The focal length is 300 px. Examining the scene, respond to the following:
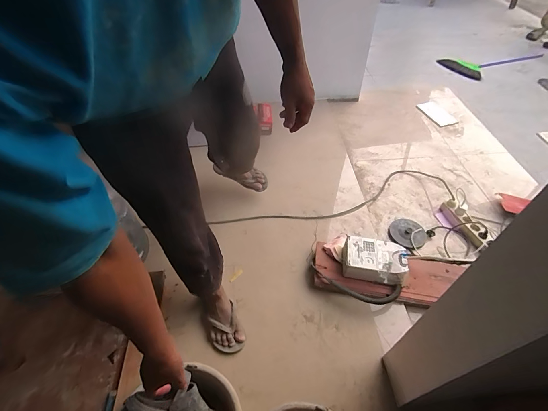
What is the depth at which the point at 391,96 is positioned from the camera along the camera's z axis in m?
1.95

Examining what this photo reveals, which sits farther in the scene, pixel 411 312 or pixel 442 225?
pixel 442 225

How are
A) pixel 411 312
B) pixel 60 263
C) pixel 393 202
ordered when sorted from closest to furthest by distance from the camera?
pixel 60 263 < pixel 411 312 < pixel 393 202

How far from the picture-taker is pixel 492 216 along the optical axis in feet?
4.22

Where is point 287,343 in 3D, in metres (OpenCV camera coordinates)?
(0.043, 0.443, 0.955)

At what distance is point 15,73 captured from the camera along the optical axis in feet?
0.60

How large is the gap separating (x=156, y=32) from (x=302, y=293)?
934mm

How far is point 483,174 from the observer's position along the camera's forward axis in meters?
1.43

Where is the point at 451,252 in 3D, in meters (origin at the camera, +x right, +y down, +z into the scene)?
(0.718, 0.189, 1.205)

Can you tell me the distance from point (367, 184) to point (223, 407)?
1.08 metres

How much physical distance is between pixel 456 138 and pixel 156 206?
5.347ft

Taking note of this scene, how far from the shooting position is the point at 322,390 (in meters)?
0.86

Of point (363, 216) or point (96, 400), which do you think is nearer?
point (96, 400)

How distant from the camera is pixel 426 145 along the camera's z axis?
1.61m

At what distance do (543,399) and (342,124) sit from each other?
1.42 meters

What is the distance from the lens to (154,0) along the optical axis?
0.829ft

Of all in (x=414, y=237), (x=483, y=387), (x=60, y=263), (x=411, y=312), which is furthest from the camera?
(x=414, y=237)

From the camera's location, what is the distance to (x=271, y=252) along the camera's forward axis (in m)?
1.18

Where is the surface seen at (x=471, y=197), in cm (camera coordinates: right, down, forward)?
(91.4, -3.8, 137.8)

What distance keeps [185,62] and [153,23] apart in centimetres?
8.6

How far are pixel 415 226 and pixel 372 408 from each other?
27.67 inches

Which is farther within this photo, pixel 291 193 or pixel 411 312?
pixel 291 193

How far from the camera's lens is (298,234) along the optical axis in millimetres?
1220
